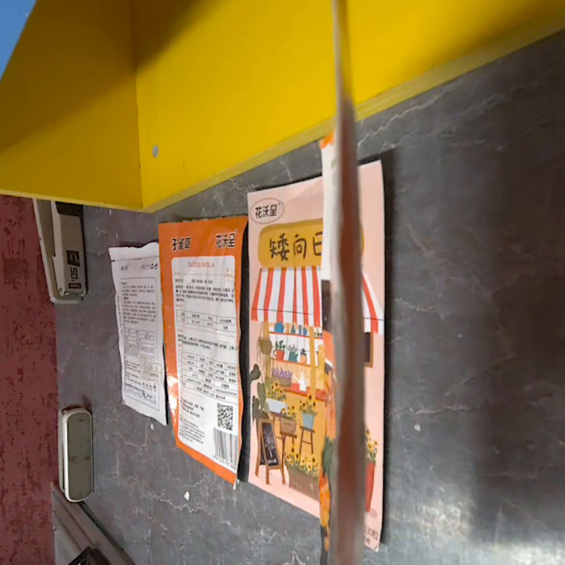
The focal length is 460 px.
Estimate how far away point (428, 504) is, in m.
0.208
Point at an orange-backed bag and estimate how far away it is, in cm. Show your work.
Position in the image: (200, 244)
Edges: (197, 458), (203, 220)
Size in pixels = √((203 - 197)² + (458 - 220)²) = 238 px
Real size ≈ 16.9 cm
Distance from the camera = focal length · real size / size in pixels = 460 · 16.9 / 238 = 32.7 cm
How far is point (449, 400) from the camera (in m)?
0.196
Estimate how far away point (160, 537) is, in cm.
42.9
